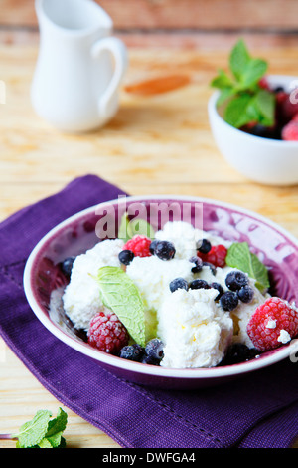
whether the raspberry at x=107, y=333 is farther from the viewer than the mint sprig at x=244, y=90 no
whether pixel x=222, y=121 is farther from the viewer than pixel x=172, y=351 yes
whether the pitcher handle is farther from the viewer than pixel x=138, y=288 yes
What's the camera's distance to pixel x=233, y=93 (inches)? Maybe 25.0 inches.
Say how far the raspberry at x=107, y=333 is from the mint sprig at x=244, y=90. (in inches) The distance is about 10.2 inches.
